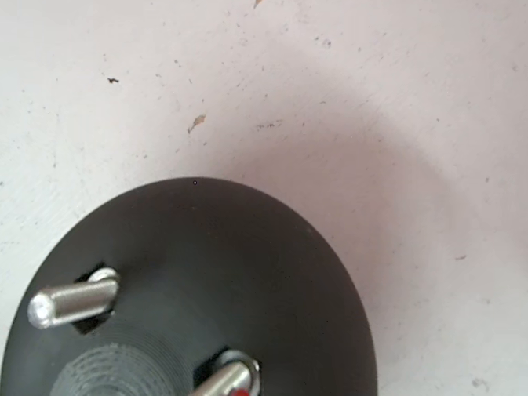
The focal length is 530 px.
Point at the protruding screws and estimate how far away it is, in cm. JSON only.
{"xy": [74, 302], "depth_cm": 12.2}
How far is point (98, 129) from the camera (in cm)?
26.8
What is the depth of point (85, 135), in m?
0.270
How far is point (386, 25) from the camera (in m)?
0.242
